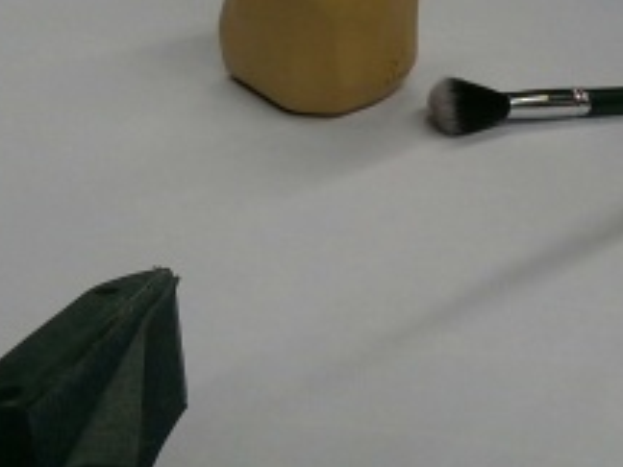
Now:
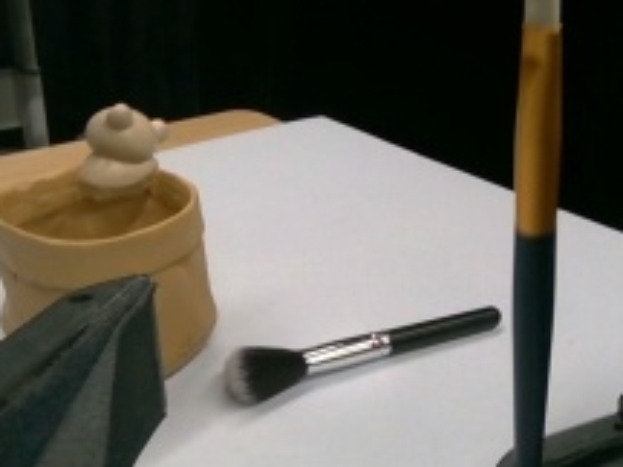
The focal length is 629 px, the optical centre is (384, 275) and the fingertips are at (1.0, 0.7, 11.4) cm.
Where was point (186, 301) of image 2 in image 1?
[398, 17]
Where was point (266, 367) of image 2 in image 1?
[473, 99]
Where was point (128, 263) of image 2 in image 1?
out of view
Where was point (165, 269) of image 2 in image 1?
out of view
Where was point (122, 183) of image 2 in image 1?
out of view
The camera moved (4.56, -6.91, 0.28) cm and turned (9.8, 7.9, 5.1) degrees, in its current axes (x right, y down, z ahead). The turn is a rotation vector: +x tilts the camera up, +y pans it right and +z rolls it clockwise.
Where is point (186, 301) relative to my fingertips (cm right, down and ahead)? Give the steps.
Same point in image 1: (398, 17)
Lens distortion: small
Without the rotation = (398, 17) rotated by (-9.8, -7.9, -5.1) degrees = (295, 137)
Disparity in y = 137 - 301 = -164 px
Pixels from centre = 137 - 275 = -138 px
Depth = (focal length × move down - pixels from centre × move ahead) / disparity = (629 × (-6.91) - (-138) × 0.28) / (-164) = (-4346.39 - (-38.64)) / (-164) = -4307.75 / (-164) = 26.3 cm
Right of the camera = (x - centre x) × depth / focal length = (186 - 384) × 26.3 / 629 = -8.3 cm
Down from the camera = (y - centre y) × depth / focal length = (301 - 275) × 26.3 / 629 = 1.1 cm
Offset = (right, down, depth) - fingertips = (-8.3, 1.1, 26.3) - (1.0, 0.7, 11.4) = (-9.3, 0.4, 14.9) cm
Is that point where the fingertips would close? no
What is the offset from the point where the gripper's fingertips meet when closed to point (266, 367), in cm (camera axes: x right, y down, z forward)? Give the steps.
Same point in image 1: (473, 99)
Lens distortion: small
Without the rotation = (473, 99) rotated by (-9.8, -7.9, -5.1) degrees = (374, 209)
Disparity in y = 209 - 367 = -158 px
Pixels from centre = 209 - 275 = -66 px
Depth = (focal length × move down - pixels from centre × move ahead) / disparity = (629 × (-6.91) - (-66) × 0.28) / (-158) = (-4346.39 - (-18.48)) / (-158) = -4327.91 / (-158) = 27.4 cm
Right of the camera = (x - centre x) × depth / focal length = (266 - 384) × 27.4 / 629 = -5.1 cm
Down from the camera = (y - centre y) × depth / focal length = (367 - 275) × 27.4 / 629 = 4.0 cm
Offset = (right, down, depth) - fingertips = (-5.1, 4.0, 27.4) - (1.0, 0.7, 11.4) = (-6.1, 3.3, 16.0) cm
Is that point where the fingertips would close? no
